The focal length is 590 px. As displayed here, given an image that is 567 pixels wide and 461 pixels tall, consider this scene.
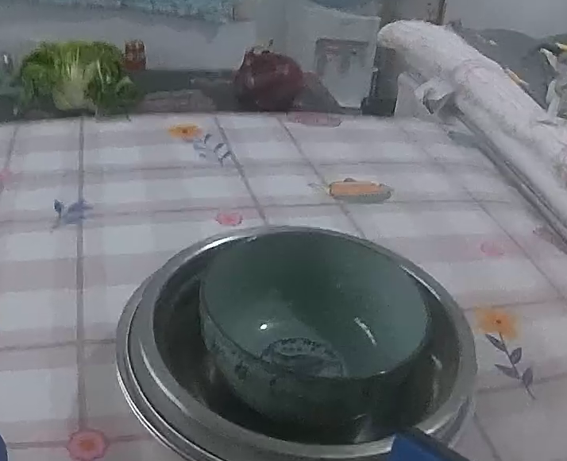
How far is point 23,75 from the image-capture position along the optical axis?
28.91 inches

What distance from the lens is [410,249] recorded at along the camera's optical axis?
474mm

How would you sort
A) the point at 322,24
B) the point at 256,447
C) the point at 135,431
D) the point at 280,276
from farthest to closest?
1. the point at 322,24
2. the point at 280,276
3. the point at 135,431
4. the point at 256,447

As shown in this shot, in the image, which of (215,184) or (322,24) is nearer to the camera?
(215,184)

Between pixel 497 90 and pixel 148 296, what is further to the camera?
pixel 497 90

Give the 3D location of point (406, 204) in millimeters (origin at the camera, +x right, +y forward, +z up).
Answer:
(115, 541, 25)

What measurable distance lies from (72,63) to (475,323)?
621 millimetres

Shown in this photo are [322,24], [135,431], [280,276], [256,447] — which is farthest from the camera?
[322,24]

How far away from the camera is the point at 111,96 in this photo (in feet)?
2.506

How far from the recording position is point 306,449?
22.5 centimetres

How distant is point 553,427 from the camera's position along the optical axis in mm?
325

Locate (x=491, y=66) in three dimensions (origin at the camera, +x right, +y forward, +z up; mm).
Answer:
(306, 806, 241)

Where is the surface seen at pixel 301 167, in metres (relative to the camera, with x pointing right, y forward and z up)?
(0.018, 0.579, 0.062)

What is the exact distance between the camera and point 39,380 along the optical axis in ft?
1.005

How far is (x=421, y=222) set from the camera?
513 millimetres

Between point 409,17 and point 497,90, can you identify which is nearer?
point 497,90

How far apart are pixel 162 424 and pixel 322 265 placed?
134 millimetres

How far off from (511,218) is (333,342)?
302mm

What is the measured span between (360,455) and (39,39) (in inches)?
85.30

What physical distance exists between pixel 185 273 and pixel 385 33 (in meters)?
0.829

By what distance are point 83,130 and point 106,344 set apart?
1.112 feet

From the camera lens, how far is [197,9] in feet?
6.872

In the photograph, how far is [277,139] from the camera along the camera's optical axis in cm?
63.0
